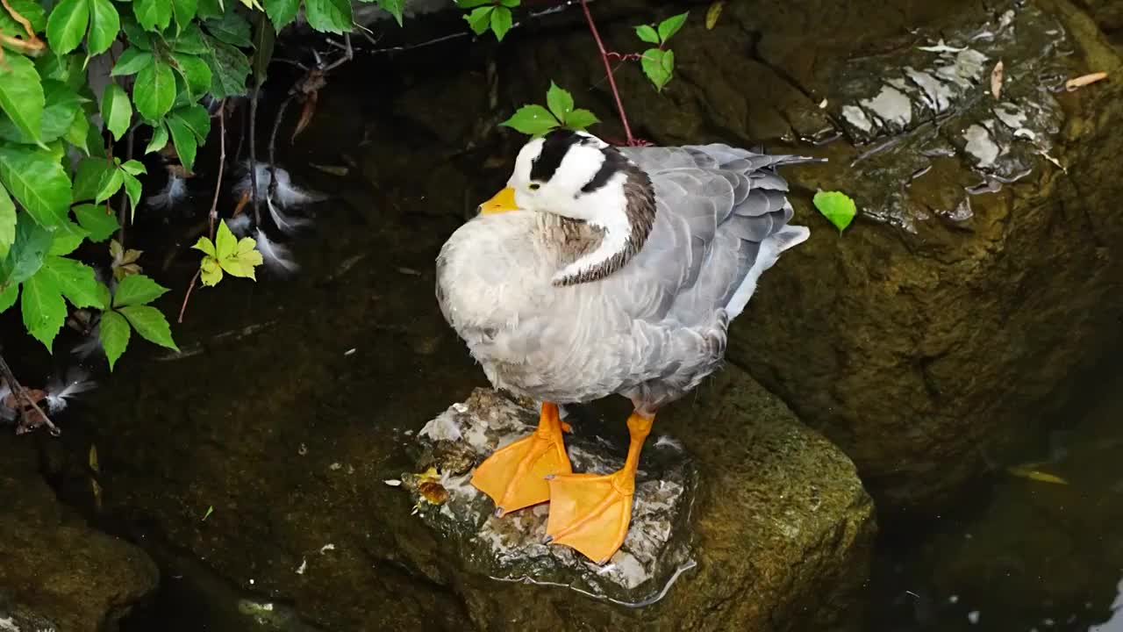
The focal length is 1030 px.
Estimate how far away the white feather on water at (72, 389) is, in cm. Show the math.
Edge pixels: (45, 405), (89, 372)
Actual size: about 20.0 cm
Apparent size = sqrt((89 - 45)^2 + (405 - 372)^2) = 55 px
Depth = focal length * actual size / apparent size = 1030 * 20.0 / 55 = 374.5 cm
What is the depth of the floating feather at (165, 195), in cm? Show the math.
Edge pixels: (183, 177), (154, 209)
Actual size: about 17.8 cm
Apparent size = sqrt((183 - 154)^2 + (209 - 177)^2) = 43 px
Depth = focal length * actual size / apparent size = 1030 * 17.8 / 43 = 426.4 cm
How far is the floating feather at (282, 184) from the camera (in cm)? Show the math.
Edge pixels: (239, 180), (323, 196)
Actual size: about 36.3 cm
Apparent size = sqrt((323 - 239)^2 + (196 - 180)^2) = 86 px
Depth = focal length * actual size / apparent size = 1030 * 36.3 / 86 = 434.8 cm
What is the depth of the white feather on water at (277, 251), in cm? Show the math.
Edge pixels: (253, 236), (298, 268)
Actual size: about 22.3 cm
Apparent size = sqrt((298 - 253)^2 + (268 - 236)^2) = 55 px
Depth = focal length * actual size / apparent size = 1030 * 22.3 / 55 = 417.6 cm
